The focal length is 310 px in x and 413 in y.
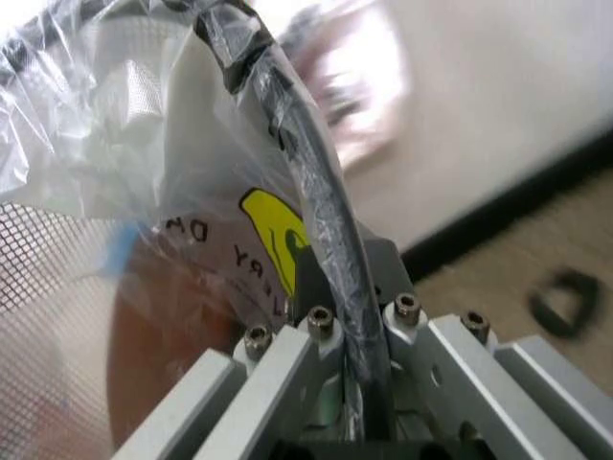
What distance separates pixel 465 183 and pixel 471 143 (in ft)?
0.131

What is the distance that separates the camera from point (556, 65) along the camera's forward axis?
12.79 inches

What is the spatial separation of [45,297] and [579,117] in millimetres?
503

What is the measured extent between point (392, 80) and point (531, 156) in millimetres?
208

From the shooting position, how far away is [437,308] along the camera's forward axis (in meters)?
0.420

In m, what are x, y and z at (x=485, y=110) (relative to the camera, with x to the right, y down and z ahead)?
(0.209, -0.106, 0.354)

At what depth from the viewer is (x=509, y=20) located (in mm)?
316

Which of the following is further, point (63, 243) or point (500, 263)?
point (500, 263)

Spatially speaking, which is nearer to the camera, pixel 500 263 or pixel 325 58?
pixel 325 58

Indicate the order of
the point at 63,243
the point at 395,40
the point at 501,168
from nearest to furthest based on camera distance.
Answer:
the point at 63,243 → the point at 395,40 → the point at 501,168

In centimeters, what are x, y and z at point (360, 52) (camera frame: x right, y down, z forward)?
(5.4, -13.0, 29.6)

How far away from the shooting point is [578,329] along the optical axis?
0.300 meters

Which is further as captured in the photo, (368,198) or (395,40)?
(368,198)

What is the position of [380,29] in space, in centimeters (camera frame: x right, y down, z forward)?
(7.1, -14.0, 28.3)

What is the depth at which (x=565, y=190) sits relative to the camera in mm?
370

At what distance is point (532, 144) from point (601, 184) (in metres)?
0.085

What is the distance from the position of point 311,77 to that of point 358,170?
12.2 cm

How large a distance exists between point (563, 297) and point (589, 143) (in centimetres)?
14.0

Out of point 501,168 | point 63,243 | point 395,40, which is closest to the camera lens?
point 63,243

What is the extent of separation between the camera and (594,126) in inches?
13.49

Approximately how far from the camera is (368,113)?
0.313 m

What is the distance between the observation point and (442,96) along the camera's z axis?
35.7 cm

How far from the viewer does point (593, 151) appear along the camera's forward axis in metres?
0.352
